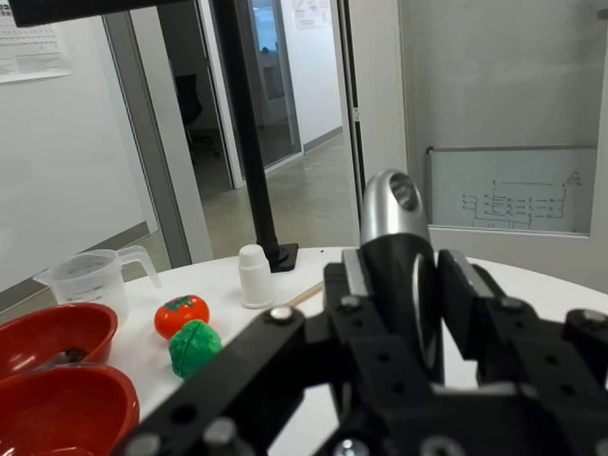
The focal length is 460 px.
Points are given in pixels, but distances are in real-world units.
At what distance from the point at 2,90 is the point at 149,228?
107.9 centimetres

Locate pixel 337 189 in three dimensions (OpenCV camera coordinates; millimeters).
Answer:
(251, -294, 3495)

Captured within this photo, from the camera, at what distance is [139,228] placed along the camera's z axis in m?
2.870

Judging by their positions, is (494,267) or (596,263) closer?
(494,267)

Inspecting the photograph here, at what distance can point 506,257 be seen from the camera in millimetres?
1737

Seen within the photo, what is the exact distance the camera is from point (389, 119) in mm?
1610

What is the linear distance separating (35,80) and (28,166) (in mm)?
419

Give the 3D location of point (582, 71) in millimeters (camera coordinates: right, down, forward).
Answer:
(862, -484, 1422)

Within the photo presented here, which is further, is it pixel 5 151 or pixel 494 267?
pixel 5 151

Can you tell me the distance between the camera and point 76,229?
8.390 ft

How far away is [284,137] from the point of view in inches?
173.71

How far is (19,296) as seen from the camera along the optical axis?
7.553ft

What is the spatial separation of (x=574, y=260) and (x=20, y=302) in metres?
2.460

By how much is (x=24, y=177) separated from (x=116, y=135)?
1.865 feet

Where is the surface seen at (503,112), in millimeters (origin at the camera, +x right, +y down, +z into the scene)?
(688, -400, 1591)

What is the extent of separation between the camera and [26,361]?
0.514 metres

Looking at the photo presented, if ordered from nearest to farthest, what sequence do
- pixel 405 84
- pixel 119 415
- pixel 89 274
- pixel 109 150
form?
pixel 119 415
pixel 89 274
pixel 405 84
pixel 109 150

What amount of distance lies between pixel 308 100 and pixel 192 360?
13.403ft

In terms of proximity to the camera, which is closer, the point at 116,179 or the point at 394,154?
the point at 394,154

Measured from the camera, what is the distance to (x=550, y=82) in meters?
1.479

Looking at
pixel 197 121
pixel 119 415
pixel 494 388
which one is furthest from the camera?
pixel 197 121

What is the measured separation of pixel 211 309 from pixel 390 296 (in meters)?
0.481

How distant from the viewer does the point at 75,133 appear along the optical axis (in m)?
2.482
